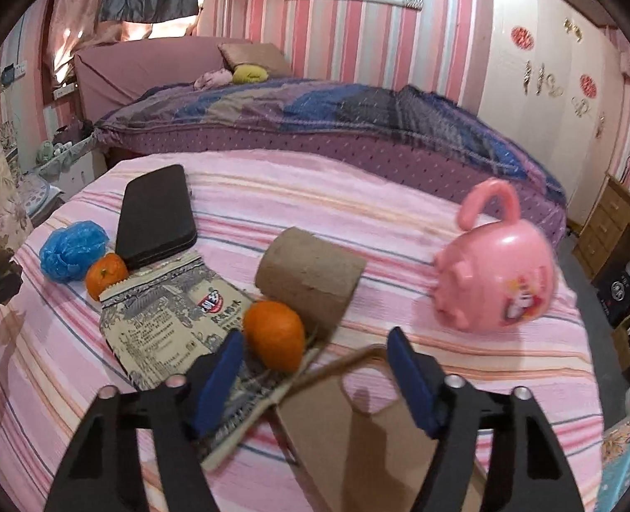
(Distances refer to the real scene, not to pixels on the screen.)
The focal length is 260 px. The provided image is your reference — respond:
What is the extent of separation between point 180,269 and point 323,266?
10.9cm

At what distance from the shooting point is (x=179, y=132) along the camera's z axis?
76.2 cm

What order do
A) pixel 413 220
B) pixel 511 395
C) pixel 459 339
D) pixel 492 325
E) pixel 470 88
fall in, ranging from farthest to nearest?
1. pixel 470 88
2. pixel 413 220
3. pixel 459 339
4. pixel 492 325
5. pixel 511 395

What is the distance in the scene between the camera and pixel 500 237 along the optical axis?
12.5 cm

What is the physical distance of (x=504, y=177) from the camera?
1.783 feet

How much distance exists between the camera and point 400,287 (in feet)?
0.587

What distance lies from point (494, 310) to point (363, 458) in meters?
0.108

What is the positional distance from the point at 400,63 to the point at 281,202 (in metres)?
2.545

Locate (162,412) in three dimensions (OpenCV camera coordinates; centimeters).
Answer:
(-4.3, 4.3, 5.2)

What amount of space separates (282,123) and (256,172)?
0.491 metres

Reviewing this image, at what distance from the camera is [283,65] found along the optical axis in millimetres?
2017

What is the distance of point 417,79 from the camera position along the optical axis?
1.879 metres

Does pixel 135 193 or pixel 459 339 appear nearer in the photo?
pixel 459 339

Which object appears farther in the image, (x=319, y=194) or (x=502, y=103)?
(x=502, y=103)

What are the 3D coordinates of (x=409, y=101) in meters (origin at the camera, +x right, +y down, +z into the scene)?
(0.460, -0.756, 1.027)

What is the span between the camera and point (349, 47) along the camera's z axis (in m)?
1.867

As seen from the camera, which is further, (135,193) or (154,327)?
(135,193)

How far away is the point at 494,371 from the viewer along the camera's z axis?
12.6cm

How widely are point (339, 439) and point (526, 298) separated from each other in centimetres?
13.2

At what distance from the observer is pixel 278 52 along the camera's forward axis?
1999 millimetres

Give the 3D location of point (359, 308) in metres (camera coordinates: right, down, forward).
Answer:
(0.029, 0.034, 0.164)

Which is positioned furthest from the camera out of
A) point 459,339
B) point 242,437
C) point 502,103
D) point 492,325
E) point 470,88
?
point 470,88

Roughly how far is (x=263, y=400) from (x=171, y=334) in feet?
0.199
